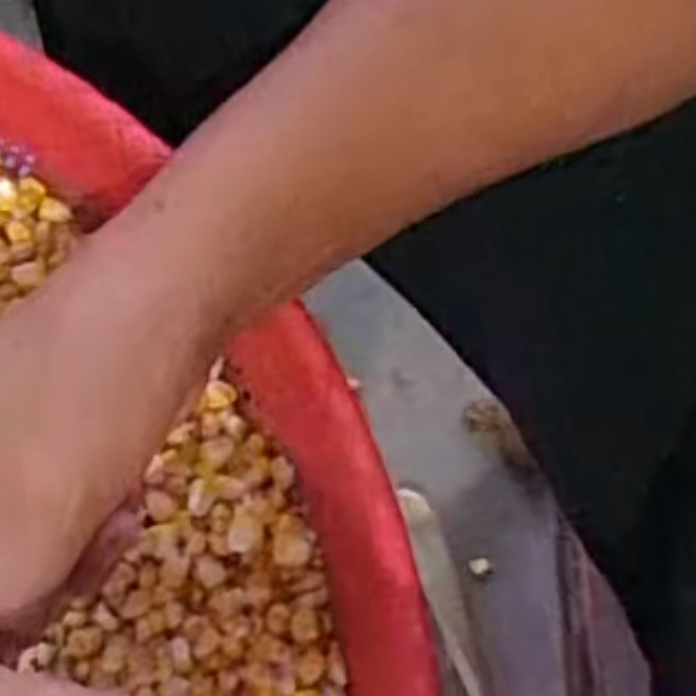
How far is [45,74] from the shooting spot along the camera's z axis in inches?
14.46

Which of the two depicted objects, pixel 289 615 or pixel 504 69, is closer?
pixel 504 69

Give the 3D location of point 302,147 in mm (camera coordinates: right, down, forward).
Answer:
(-12, -53, 323)

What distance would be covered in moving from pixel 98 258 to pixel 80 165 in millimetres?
87

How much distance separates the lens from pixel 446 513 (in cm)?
82.0

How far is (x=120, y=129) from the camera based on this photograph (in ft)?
1.223

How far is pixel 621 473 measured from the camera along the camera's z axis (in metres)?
0.446

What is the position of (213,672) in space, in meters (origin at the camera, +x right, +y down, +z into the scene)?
(-0.042, 0.100, 0.389)

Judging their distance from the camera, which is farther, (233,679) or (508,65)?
(233,679)

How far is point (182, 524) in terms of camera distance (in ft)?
1.309

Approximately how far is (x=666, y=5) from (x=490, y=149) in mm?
58

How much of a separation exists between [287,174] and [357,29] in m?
0.043

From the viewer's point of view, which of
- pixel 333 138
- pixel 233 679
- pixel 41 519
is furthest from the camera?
pixel 233 679

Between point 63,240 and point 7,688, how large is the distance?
181 mm

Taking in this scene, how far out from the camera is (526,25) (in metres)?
0.324

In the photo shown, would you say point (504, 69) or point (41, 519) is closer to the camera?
point (41, 519)

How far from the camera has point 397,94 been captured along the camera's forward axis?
324 millimetres

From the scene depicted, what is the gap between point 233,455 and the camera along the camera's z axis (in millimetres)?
402

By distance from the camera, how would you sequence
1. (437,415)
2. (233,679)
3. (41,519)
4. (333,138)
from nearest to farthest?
(41,519) < (333,138) < (233,679) < (437,415)

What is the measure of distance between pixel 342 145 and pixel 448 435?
51.8 centimetres

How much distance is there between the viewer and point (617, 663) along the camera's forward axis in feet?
2.487

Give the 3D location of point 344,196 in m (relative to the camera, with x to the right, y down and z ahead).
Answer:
(-0.001, -0.041, 0.331)

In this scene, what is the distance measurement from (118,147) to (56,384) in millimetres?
107
